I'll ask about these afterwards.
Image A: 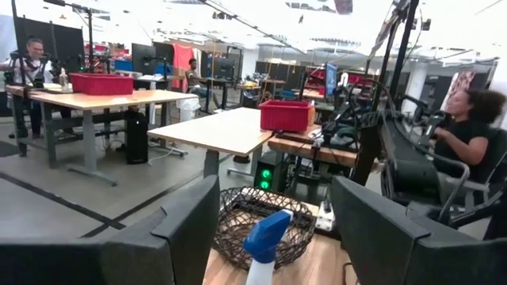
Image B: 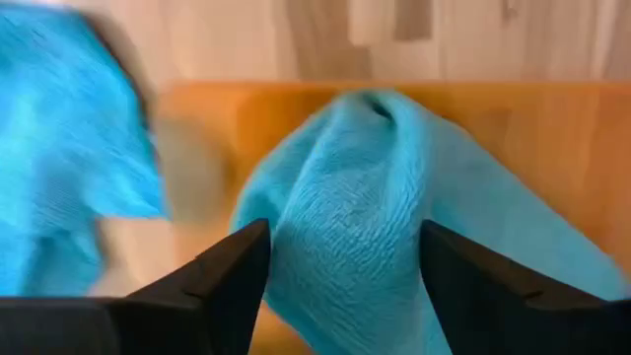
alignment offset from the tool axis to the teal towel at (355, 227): right: 0.002 meters / up: 0.005 meters
